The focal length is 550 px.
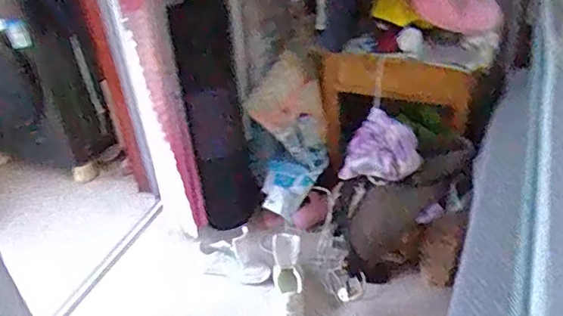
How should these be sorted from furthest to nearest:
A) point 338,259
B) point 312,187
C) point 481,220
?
1. point 312,187
2. point 338,259
3. point 481,220

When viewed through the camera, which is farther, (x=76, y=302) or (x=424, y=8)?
(x=76, y=302)

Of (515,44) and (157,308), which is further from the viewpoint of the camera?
(157,308)

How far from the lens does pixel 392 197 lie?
1809 millimetres

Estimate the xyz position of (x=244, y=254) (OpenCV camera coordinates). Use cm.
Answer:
(-13.4, 34.4, 198.0)

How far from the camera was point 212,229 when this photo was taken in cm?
215.6

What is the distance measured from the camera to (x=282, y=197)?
83.77 inches

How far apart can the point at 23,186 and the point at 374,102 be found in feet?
5.80

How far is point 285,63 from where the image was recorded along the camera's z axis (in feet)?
6.55

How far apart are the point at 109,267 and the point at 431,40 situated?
1461 mm

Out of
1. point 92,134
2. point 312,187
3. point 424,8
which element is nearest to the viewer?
point 424,8

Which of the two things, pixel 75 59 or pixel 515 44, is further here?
pixel 75 59

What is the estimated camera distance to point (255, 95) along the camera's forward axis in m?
2.03

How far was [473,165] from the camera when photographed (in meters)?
1.67

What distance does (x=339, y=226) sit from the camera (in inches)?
75.64

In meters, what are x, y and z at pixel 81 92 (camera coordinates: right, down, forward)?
(-0.960, -0.314, 2.659)

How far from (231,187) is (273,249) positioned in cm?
33.3

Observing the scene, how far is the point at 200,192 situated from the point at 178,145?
20.4cm

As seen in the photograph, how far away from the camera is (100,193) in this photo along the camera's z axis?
2620 mm

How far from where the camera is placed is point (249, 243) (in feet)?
6.51

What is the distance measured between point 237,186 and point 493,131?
98.0 cm

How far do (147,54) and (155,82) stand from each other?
99 mm

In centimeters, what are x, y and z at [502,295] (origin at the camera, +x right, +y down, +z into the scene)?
(43.0, 26.7, 107.8)
